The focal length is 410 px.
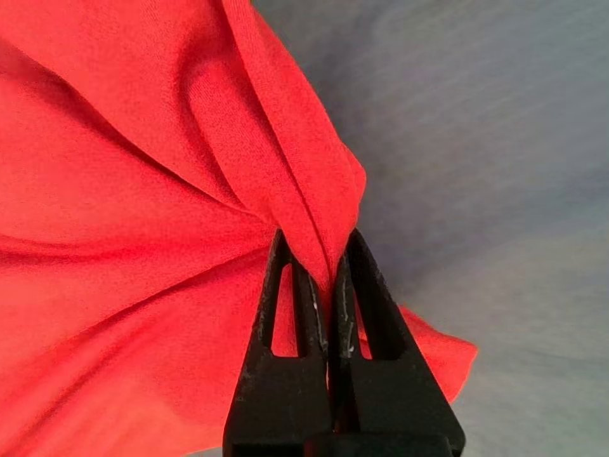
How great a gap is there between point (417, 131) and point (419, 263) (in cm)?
5.4

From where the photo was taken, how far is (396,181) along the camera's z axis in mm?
167

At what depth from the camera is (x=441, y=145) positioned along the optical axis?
16.1 centimetres

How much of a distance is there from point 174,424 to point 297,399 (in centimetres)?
10.6

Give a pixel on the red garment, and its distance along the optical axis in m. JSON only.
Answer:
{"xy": [65, 210], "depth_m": 0.134}

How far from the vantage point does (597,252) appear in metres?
0.16

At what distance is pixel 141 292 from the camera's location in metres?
0.14

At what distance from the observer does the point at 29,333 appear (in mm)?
151

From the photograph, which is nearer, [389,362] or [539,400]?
[389,362]

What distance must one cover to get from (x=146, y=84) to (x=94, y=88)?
1.7 cm

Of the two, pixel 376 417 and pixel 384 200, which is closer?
pixel 376 417

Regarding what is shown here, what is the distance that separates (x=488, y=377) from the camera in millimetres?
175

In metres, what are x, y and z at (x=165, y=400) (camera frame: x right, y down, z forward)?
(-0.052, 0.064, 0.149)

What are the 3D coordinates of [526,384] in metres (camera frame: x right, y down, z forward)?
(0.090, 0.064, 0.170)

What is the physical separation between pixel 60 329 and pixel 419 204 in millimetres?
149

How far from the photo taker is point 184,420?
15.2 cm

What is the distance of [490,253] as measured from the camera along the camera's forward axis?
0.17m
